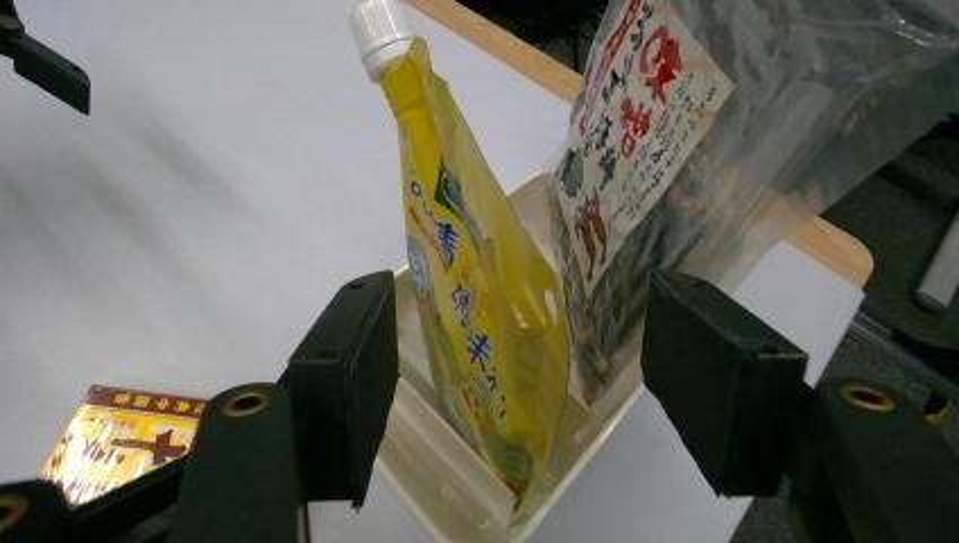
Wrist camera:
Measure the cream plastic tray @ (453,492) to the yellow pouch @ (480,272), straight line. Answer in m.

around 0.16 m

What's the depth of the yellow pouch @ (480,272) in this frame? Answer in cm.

around 17 cm

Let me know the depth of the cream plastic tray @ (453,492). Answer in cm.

around 27 cm

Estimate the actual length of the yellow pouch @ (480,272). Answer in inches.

around 6 in

